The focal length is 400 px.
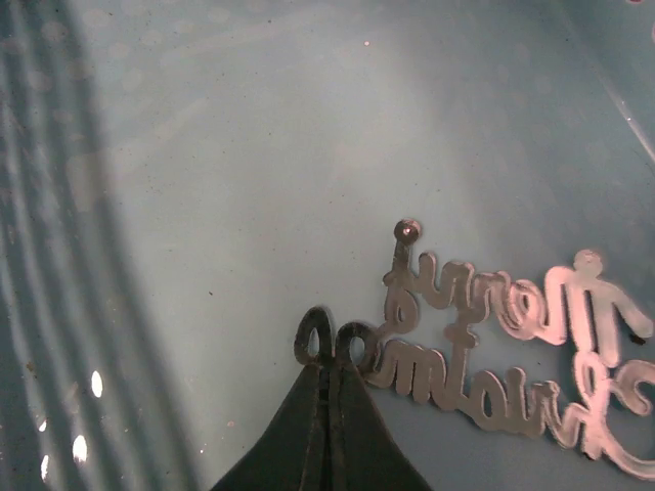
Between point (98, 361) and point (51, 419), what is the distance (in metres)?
0.018

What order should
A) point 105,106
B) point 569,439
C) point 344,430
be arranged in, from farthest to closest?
point 105,106 → point 569,439 → point 344,430

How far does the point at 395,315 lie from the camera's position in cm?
10.3

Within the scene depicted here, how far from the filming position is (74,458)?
97 millimetres

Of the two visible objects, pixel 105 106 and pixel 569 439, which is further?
pixel 105 106

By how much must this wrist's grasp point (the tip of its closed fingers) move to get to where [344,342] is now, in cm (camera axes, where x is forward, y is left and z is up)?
(0.6, -0.3, 0.8)

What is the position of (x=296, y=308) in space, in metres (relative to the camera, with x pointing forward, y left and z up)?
(0.103, 0.008, -0.017)

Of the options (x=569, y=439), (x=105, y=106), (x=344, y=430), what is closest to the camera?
(x=344, y=430)

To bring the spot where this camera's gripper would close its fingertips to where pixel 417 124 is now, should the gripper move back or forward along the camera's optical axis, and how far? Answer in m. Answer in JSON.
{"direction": "forward", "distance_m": 0.020}

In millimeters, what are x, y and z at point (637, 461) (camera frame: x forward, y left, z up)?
(94, -73, -52)

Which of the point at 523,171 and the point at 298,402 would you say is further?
the point at 523,171

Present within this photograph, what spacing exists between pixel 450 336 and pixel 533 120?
0.221 ft

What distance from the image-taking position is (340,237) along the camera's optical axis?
107 millimetres

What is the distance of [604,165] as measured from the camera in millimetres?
111

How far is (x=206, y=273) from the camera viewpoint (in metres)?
0.106

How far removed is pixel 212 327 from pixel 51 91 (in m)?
0.090

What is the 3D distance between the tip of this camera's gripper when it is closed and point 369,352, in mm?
12

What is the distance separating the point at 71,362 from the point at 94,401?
12 millimetres

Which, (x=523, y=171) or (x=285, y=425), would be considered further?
(x=523, y=171)

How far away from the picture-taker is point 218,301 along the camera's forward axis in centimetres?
10.4

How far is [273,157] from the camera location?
0.113m

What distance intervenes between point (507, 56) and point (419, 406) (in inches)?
4.12

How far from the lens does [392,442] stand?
60 mm

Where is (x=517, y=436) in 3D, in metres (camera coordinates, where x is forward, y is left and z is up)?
(0.096, -0.046, -0.047)

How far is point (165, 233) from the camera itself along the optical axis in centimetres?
10.8

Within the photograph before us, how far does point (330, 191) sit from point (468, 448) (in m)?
0.073

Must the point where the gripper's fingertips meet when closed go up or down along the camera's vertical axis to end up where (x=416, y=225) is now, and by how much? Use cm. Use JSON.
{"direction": "up", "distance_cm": 3.7}
